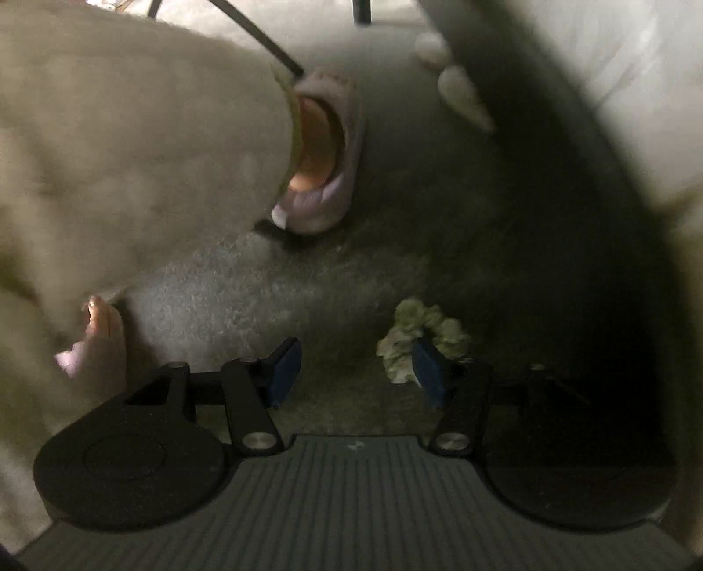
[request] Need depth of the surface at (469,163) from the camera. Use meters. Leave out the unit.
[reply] 0.416
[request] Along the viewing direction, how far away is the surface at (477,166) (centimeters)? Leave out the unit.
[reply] 41.3
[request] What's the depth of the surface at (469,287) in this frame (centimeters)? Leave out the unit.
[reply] 34.1
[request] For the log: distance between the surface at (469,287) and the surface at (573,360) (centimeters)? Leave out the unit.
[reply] 14.9
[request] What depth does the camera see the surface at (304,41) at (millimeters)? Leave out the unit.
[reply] 577
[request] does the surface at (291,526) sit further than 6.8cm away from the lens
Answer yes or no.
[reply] No.
